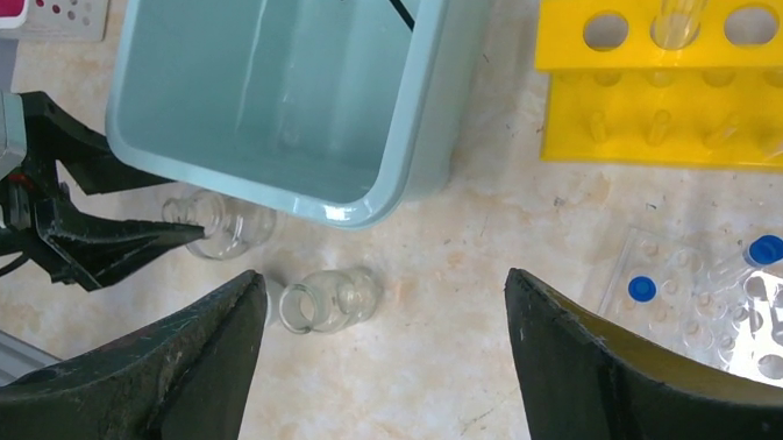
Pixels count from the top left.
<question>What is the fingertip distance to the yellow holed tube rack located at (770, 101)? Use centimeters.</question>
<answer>27.8 centimeters</answer>
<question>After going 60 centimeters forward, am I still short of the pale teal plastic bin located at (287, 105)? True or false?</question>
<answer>false</answer>
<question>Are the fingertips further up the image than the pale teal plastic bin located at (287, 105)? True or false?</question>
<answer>false</answer>
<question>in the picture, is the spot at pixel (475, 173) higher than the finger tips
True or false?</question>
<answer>true</answer>
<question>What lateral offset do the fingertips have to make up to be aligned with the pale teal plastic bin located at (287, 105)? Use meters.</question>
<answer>0.093 meters to the left</answer>
